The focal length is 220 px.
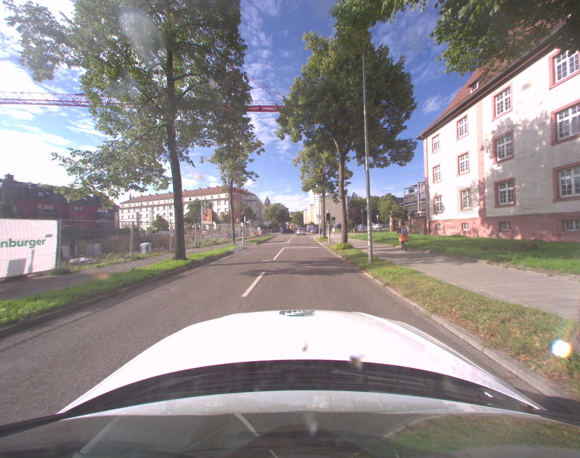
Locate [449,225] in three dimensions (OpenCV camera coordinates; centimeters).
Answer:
(1563, -22, 2181)

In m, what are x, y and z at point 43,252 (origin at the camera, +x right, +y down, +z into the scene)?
(-8.52, 0.84, 7.38)

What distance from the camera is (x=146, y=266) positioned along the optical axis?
9.50 m

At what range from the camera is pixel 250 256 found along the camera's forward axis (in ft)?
44.6

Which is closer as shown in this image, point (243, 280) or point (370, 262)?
point (243, 280)

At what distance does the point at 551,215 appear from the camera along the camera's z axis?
13.0m

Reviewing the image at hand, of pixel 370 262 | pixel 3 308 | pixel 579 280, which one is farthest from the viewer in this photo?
pixel 370 262

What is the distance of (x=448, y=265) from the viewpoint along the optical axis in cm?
762

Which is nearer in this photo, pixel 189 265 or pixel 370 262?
pixel 370 262

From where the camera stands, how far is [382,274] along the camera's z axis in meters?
6.64

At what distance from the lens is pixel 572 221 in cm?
1220

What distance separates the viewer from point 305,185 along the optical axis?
87.8 feet

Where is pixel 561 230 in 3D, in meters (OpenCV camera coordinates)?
(15.48, 0.18, 12.55)

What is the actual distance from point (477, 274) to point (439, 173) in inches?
846

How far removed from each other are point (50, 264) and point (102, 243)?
50.0 m

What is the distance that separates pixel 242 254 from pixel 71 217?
2489 inches

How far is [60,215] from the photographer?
165 ft

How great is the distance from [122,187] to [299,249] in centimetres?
1168

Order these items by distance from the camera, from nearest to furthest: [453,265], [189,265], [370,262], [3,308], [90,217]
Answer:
[3,308], [453,265], [370,262], [189,265], [90,217]

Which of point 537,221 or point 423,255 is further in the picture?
point 537,221

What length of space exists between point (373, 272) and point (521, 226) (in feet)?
49.8

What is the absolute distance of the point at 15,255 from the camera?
6631 millimetres

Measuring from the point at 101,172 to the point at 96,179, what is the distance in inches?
10.4
